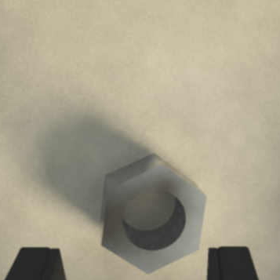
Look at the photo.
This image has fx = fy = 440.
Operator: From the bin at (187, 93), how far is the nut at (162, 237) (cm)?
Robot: 5.0 centimeters.
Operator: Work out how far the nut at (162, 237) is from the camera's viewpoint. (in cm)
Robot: 15.0 centimeters.
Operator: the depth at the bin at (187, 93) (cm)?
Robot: 15.2 centimeters.
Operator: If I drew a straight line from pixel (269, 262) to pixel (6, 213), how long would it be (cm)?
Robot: 9.9 centimeters.
